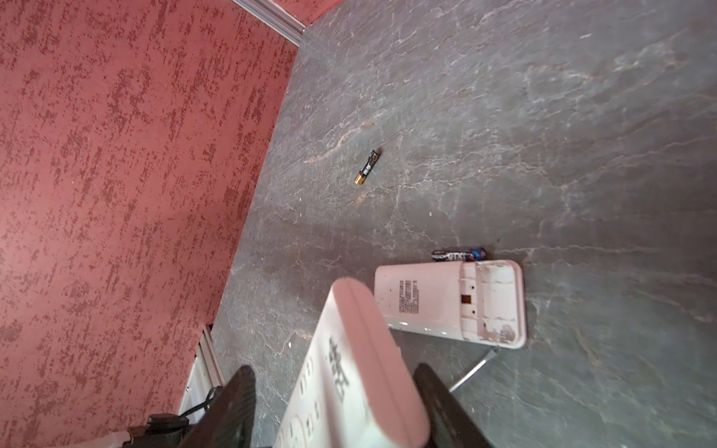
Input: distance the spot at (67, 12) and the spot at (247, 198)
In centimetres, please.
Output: Best guess: 46.2 cm.
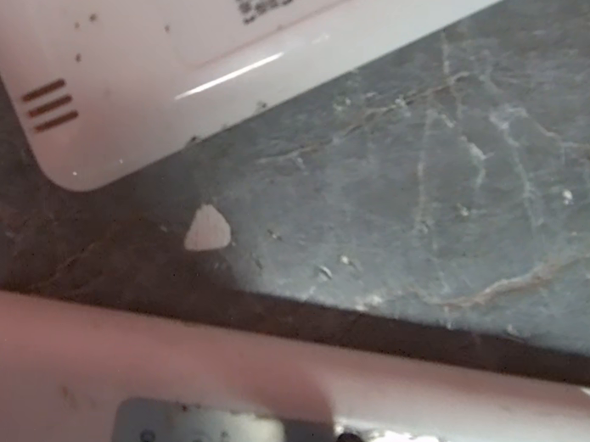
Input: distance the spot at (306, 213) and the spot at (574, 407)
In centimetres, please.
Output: Best guess: 5.8 cm.
